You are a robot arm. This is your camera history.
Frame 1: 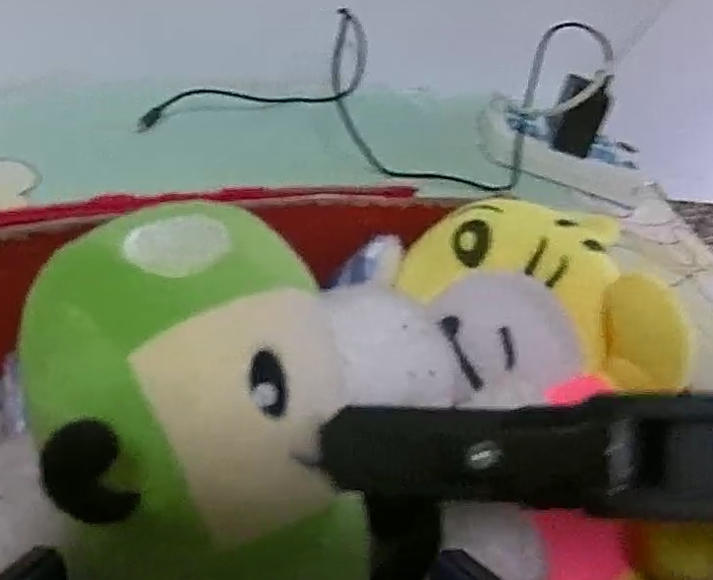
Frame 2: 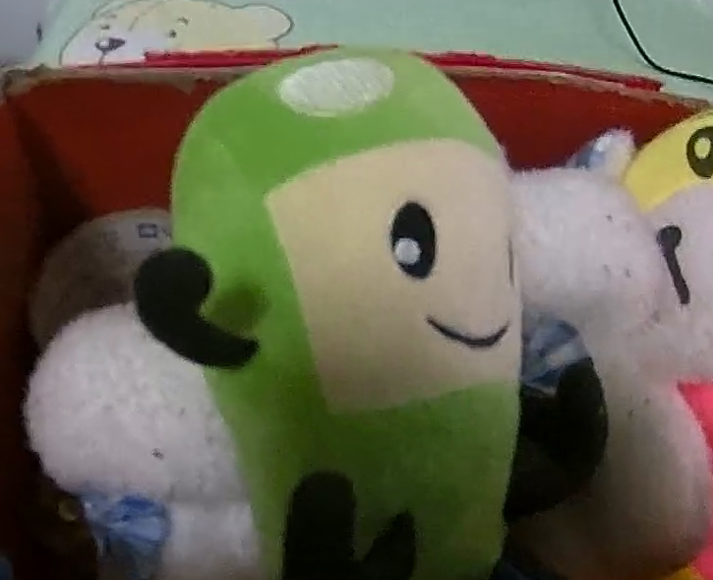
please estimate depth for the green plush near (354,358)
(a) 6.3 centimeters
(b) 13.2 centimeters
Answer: (b) 13.2 centimeters
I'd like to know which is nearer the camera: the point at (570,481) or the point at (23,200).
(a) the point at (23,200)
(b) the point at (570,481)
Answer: (b) the point at (570,481)
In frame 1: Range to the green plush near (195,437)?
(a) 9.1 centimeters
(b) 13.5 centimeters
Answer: (b) 13.5 centimeters
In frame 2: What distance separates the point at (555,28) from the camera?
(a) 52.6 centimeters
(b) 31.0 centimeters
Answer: (a) 52.6 centimeters
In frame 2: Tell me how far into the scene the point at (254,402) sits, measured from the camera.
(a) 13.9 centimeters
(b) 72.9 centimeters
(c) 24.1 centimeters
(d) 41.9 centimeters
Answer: (a) 13.9 centimeters
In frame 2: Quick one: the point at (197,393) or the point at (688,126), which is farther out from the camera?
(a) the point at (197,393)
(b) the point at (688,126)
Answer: (b) the point at (688,126)
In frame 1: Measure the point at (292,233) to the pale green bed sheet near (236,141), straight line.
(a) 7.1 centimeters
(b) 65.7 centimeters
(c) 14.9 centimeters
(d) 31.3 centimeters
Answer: (d) 31.3 centimeters
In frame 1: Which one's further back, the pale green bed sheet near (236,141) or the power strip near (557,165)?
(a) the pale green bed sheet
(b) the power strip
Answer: (b) the power strip
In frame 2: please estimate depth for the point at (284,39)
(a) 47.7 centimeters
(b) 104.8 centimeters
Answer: (a) 47.7 centimeters
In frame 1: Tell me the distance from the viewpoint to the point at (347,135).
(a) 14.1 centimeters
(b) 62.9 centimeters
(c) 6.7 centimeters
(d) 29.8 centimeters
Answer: (b) 62.9 centimeters
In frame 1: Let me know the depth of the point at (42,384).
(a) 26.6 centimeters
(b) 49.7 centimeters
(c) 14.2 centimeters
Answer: (c) 14.2 centimeters
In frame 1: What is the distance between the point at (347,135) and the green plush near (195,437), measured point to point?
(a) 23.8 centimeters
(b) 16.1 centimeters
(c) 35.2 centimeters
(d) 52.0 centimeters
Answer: (d) 52.0 centimeters
